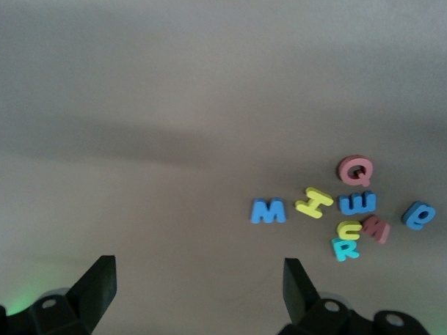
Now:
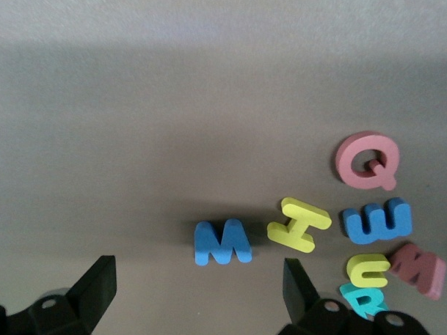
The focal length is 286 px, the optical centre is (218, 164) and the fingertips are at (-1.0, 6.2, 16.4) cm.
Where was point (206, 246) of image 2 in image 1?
[259, 213]
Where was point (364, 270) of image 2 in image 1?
[347, 229]
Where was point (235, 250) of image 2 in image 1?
[277, 215]
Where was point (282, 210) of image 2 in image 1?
[306, 194]
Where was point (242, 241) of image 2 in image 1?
[281, 210]
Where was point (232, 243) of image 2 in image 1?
[275, 211]
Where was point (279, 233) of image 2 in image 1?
[302, 206]
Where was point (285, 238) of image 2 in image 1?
[306, 209]
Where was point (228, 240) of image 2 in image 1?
[273, 210]
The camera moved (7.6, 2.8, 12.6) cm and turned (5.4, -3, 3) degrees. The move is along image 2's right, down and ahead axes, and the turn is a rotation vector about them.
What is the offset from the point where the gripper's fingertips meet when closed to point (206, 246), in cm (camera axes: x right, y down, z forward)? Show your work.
Match in image 1: (259, 213)
Lens distortion: small
Without the rotation = (259, 213) rotated by (-5.4, 3, -3) degrees = (279, 239)
Disparity in x = 279 - 206 = 73 px
Pixels from centre = 279 - 218 = 61 px
Depth = (focal length * move right - pixels from centre * move ahead) / disparity = (286 * 7.6 - 61 * 12.6) / 73 = (2173.6 - 768.6) / 73 = 1405 / 73 = 19.2 cm
Right of the camera = (x - centre x) * depth / focal length = (206 - 218) * 19.2 / 286 = -0.8 cm
Down from the camera = (y - centre y) * depth / focal length = (246 - 164) * 19.2 / 286 = 5.5 cm
Offset = (right, down, depth) - fingertips = (-0.8, 5.5, 19.2) - (-1.0, 6.2, 16.4) = (0.2, -0.7, 2.8) cm
Would closing now pinch that exact spot? no
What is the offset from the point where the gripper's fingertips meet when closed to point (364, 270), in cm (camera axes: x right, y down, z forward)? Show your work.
Match in image 1: (347, 229)
Lens distortion: small, but the parallax is too slight for a reliable depth
Depth ~ 18.7 cm
Right of the camera ~ 9.7 cm
Down from the camera ~ 7.0 cm
Offset = (right, down, depth) - fingertips = (9.7, 7.0, 18.7) - (-1.0, 6.2, 16.4) = (10.7, 0.8, 2.3) cm
Would closing now pinch that exact spot? no
